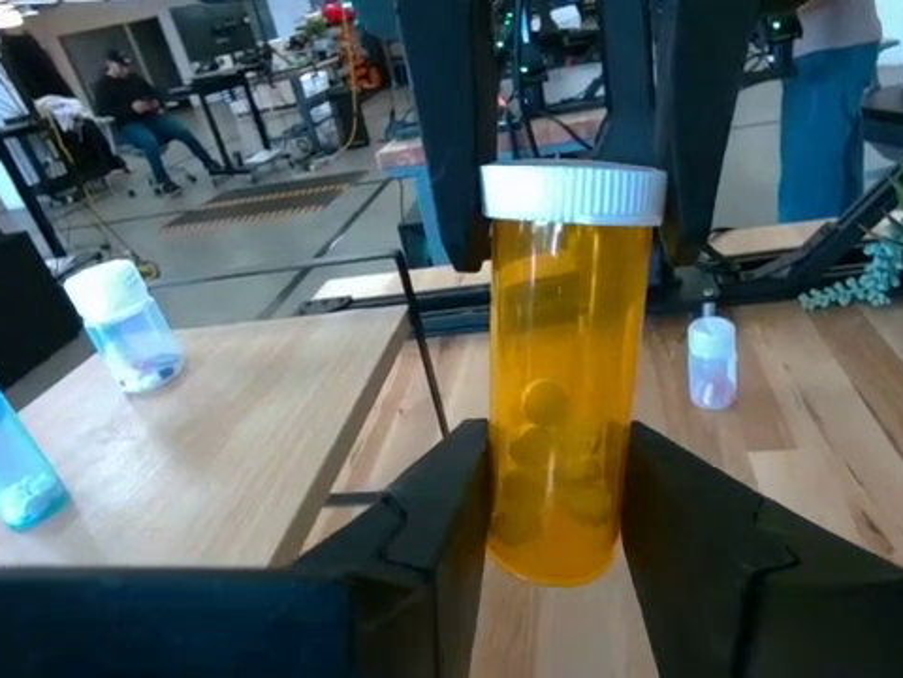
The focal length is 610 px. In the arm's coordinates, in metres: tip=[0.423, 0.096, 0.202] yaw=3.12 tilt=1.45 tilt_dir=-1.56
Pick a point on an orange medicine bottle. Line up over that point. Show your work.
Orange medicine bottle: pixel (557, 405)
Going straight down, the gripper lands at: (562, 450)
Offset right in the image: about 0.001 m
Offset up in the image: about -0.014 m (measured in the arm's xy plane; from this camera angle, the point appears above the landing spot)
Image right, in the arm's axes = (cos(yaw), sin(yaw)) = (cos(3.12), sin(3.12)) = (-1.000, 0.022)
Image up, in the arm's axes = (-sin(yaw), cos(yaw)) = (-0.022, -1.000)
Move = offset right * image right + offset up * image up = 0.001 * (-1.000, 0.022) + (-0.014) * (-0.022, -1.000) = (-0.001, 0.014) m
Goal = tip + move = (0.423, 0.096) + (-0.001, 0.014) = (0.422, 0.110) m
Distance to move = sqrt((-0.001)^2 + 0.014^2) = 0.014 m
Lined up to begin with (within 0.02 m)? 0.014 < 0.02, so yes
